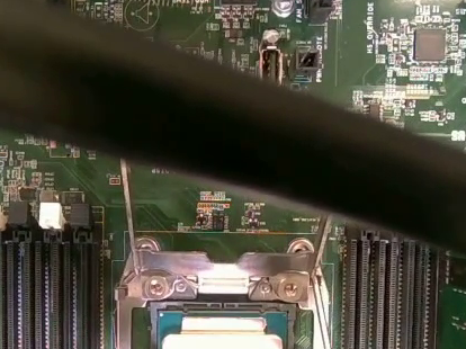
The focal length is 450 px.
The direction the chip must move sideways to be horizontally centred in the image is left.
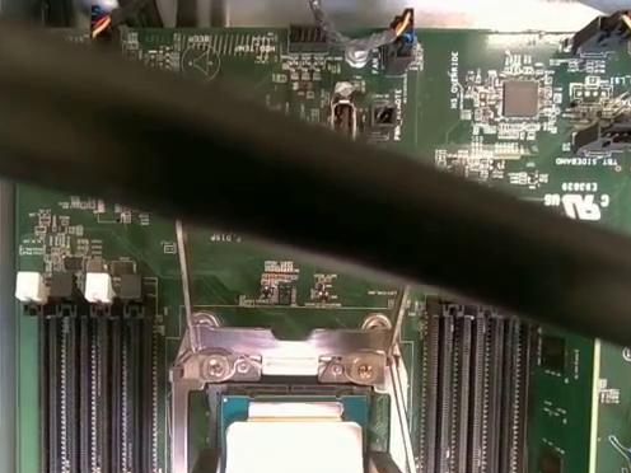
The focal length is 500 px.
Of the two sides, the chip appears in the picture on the right.
